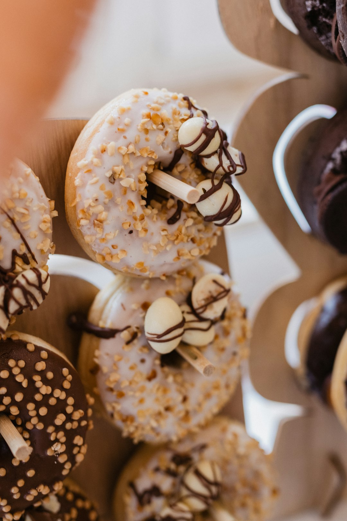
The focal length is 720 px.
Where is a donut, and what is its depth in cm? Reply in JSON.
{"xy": [133, 193], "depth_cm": 33.6}
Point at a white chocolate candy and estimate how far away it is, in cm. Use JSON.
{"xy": [164, 325], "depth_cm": 34.6}
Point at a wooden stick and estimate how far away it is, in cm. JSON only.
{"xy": [173, 186], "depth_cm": 33.2}
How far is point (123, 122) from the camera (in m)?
0.330
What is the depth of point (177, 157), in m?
0.343
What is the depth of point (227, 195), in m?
0.341
